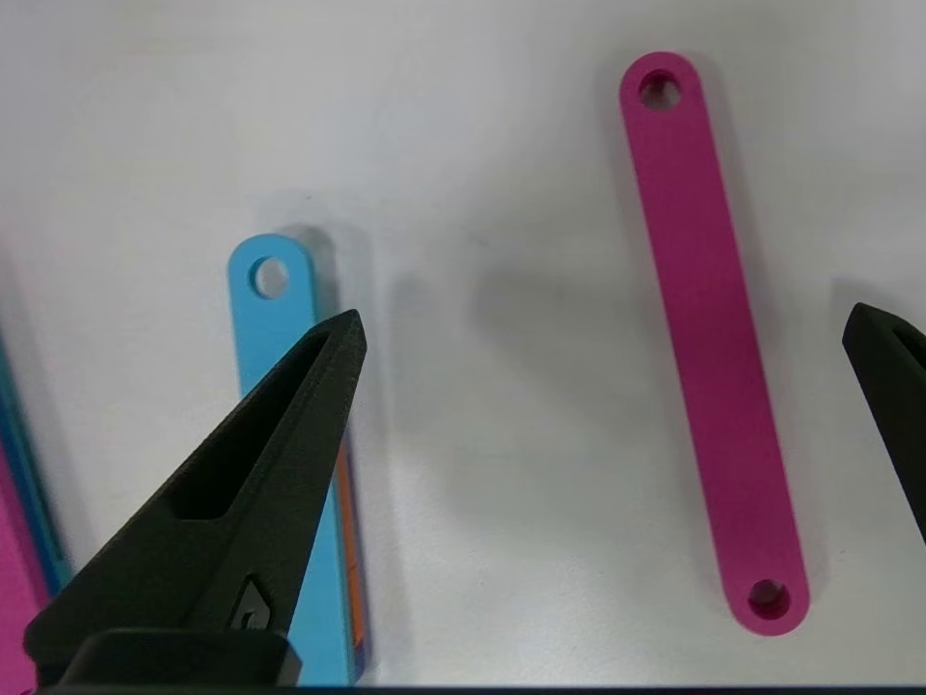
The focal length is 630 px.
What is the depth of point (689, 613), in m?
0.143
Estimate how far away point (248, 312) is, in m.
0.142
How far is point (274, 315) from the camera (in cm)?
14.1
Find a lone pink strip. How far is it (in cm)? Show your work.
Pixel: (711, 348)
Edge pixels: (652, 53), (777, 635)
Span in the image = √((777 − 652)² + (635 − 53)²) = 595 px
True span ≈ 12.6 cm
Depth = focal length × true span ÷ span in the image = 630 × 12.6 ÷ 595 = 13.3 cm
